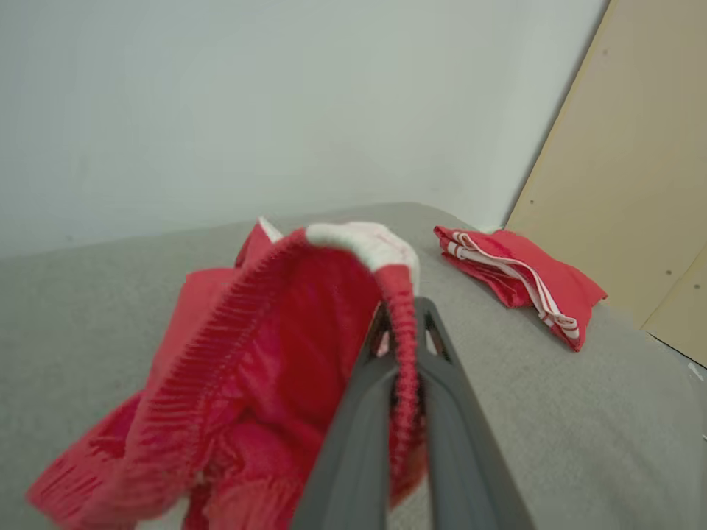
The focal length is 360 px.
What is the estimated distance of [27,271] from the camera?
297 millimetres

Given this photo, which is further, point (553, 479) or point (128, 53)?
point (128, 53)

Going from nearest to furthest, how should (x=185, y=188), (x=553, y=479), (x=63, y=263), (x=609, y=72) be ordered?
(x=553, y=479), (x=63, y=263), (x=185, y=188), (x=609, y=72)

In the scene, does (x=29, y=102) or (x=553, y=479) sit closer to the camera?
(x=553, y=479)

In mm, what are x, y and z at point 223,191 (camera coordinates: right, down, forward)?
(-200, -114, 582)

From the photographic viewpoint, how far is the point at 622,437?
26.7 cm

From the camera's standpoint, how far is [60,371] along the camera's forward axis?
0.214 meters

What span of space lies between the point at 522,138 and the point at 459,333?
1.048 m

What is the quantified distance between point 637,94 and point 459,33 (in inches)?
26.49

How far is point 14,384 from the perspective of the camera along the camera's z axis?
0.202m

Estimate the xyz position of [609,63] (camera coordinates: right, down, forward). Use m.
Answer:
(0.792, -0.629, 1.010)

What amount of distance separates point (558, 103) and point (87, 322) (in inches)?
55.70

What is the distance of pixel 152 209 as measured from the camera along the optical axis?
1.732 ft

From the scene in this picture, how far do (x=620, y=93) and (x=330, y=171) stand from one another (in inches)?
38.83

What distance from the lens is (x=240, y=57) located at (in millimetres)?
493

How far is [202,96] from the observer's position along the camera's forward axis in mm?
491

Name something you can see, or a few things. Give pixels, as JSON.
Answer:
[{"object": "cloth", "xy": [272, 346]}]

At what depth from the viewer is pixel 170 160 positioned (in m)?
0.509
